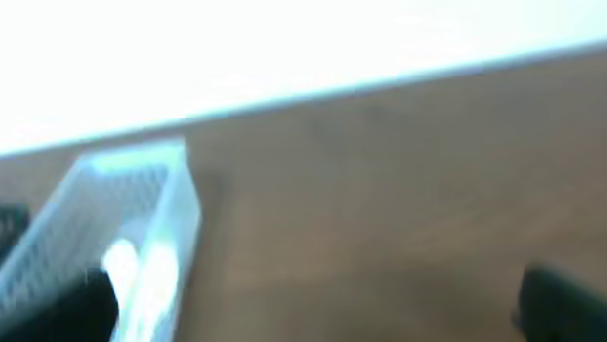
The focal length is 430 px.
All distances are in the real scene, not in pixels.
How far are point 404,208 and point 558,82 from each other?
0.319m

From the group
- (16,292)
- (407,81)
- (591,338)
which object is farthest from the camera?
(407,81)

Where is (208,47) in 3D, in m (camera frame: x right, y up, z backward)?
(-0.132, 0.173, -0.591)

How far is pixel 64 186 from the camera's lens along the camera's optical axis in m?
0.429

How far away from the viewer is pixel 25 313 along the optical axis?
0.234 ft

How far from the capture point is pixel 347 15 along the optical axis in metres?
0.575

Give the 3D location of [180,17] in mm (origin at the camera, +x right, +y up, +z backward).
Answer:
(-164, 205, -563)

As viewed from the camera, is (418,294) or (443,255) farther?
(443,255)

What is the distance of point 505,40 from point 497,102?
12.2cm

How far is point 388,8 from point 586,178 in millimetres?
319

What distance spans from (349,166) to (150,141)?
31.3cm

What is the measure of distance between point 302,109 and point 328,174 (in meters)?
0.164

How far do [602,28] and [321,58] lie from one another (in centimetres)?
41.6

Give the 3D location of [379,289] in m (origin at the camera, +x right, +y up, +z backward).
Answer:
(0.065, -0.100, -0.370)

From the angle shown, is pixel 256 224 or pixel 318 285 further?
pixel 256 224

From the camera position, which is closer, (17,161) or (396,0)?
(396,0)

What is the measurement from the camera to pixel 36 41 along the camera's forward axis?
1.885 ft

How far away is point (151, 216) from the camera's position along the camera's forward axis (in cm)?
48.5

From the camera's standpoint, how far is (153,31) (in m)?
0.574

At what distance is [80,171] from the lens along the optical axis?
1.449ft

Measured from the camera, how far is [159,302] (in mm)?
372

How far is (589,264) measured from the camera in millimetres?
351

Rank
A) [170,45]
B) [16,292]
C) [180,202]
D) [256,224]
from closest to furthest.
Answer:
1. [16,292]
2. [180,202]
3. [256,224]
4. [170,45]
